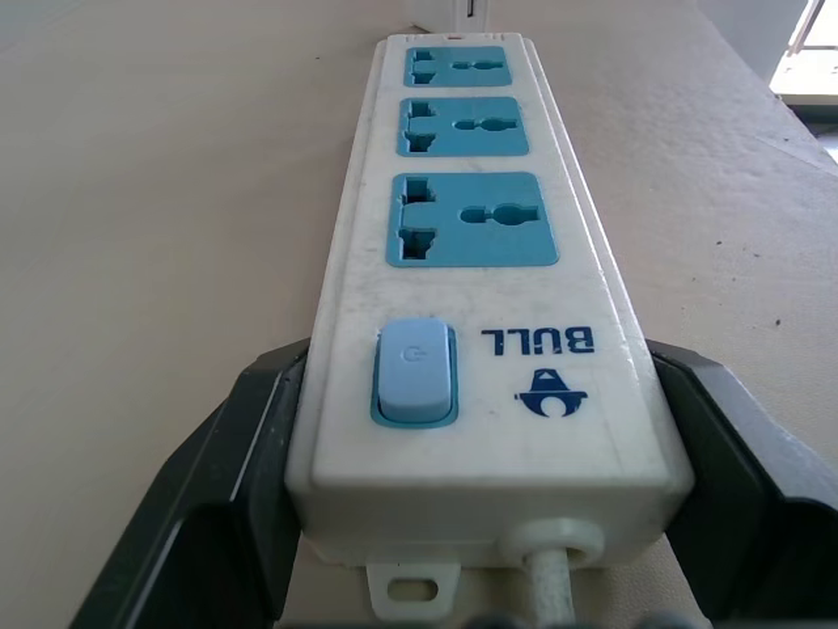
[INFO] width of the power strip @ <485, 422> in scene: 5.9 cm
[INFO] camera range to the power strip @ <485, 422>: 7.4 cm
